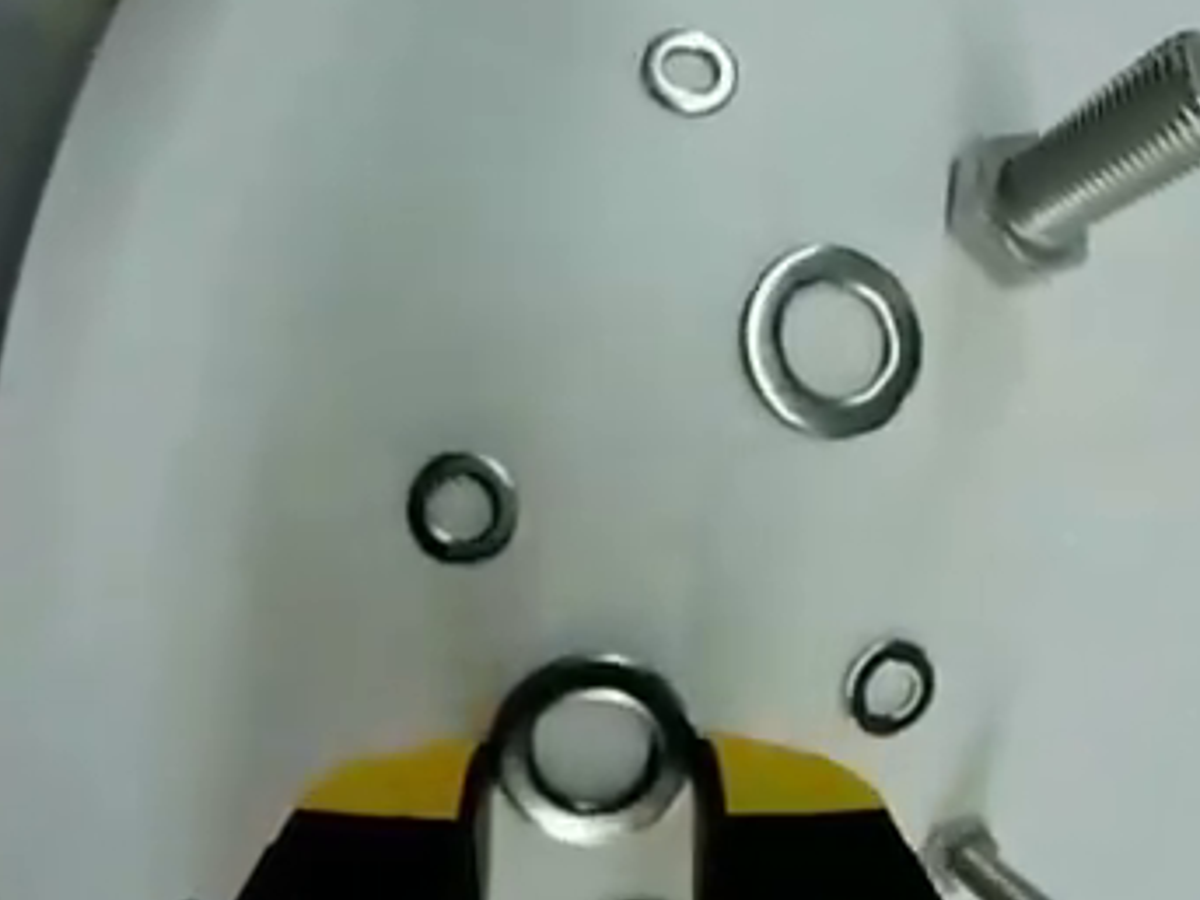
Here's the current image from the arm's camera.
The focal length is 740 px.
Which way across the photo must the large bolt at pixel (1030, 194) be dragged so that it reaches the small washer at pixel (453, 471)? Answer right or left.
left
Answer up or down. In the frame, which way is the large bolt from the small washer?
up
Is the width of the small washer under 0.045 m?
yes
